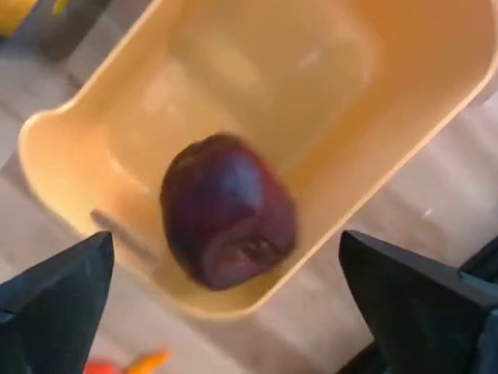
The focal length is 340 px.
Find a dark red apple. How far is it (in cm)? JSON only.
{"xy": [228, 209], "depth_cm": 13.9}
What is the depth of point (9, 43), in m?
0.215
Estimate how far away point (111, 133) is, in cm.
22.6
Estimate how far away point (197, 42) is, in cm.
21.5
